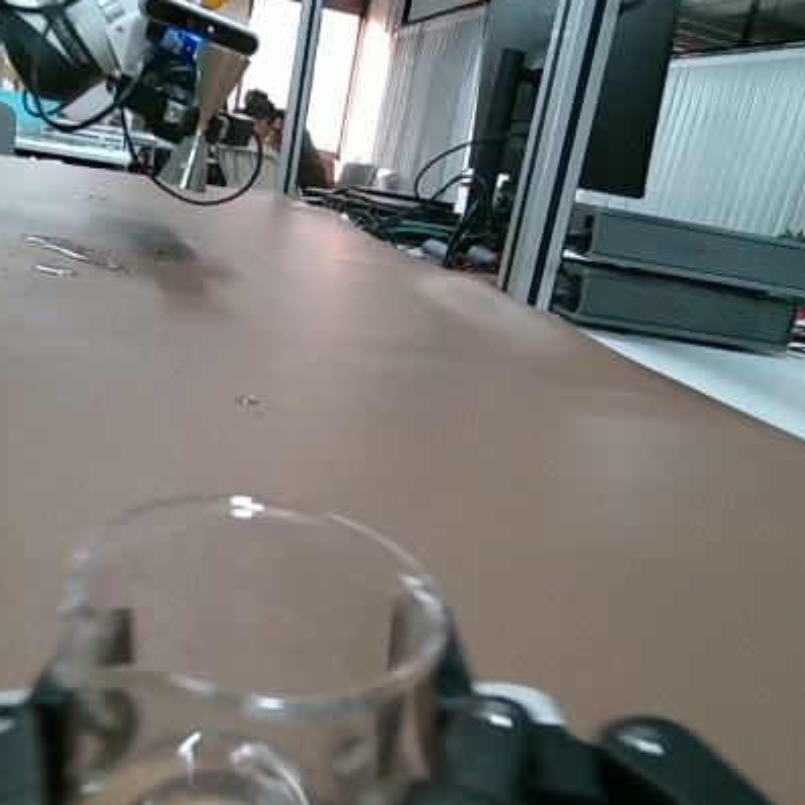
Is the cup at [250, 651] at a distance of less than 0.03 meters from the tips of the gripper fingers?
yes
